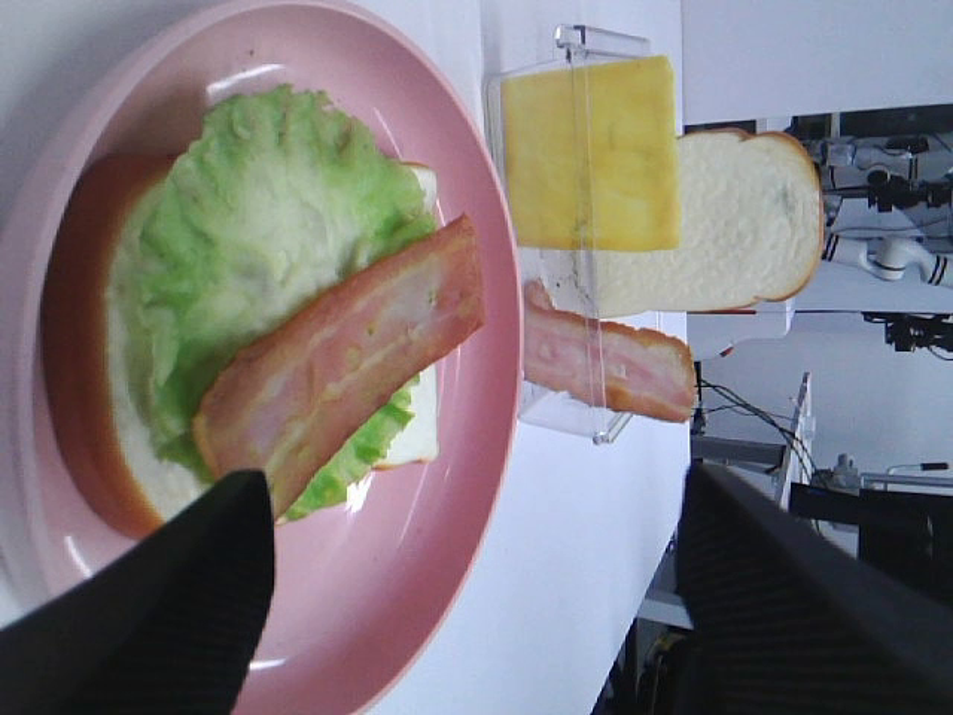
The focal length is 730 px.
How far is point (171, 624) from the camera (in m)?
0.083
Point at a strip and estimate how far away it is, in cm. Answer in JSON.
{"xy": [292, 395], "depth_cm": 19.1}
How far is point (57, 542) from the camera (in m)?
0.161
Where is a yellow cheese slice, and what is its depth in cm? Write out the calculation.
Pixel: (603, 192)
Endpoints: (585, 65), (595, 247)
Span in the image = √((595 − 585)² + (247 − 65)²) = 182 px
True span ≈ 7.8 cm
Depth = focal length × true span / span in the image = 730 × 7.8 / 182 = 31.3 cm
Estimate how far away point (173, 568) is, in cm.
8.6
